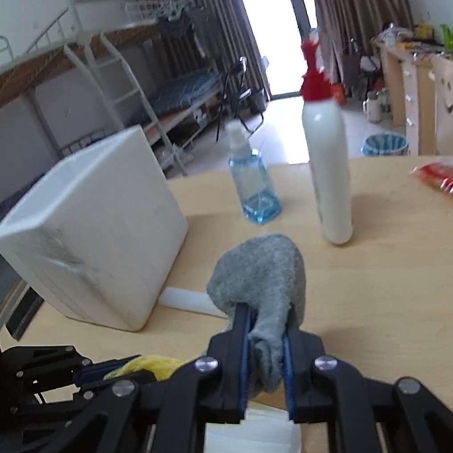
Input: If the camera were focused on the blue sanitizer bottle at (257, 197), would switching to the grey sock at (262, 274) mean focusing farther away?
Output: no
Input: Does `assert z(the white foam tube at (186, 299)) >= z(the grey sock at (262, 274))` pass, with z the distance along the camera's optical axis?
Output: yes
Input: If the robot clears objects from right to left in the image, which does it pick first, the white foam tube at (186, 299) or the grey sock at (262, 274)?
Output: the grey sock
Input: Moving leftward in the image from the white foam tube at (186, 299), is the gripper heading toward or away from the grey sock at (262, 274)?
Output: away from
